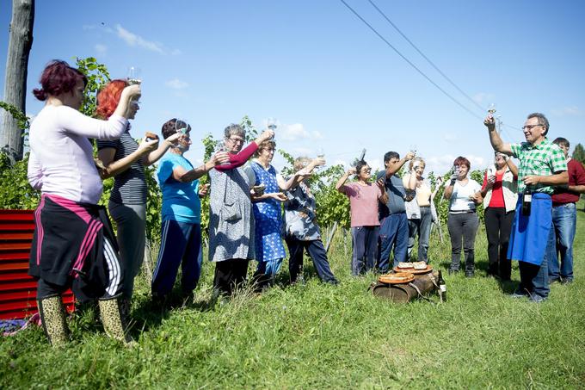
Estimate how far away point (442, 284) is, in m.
4.369
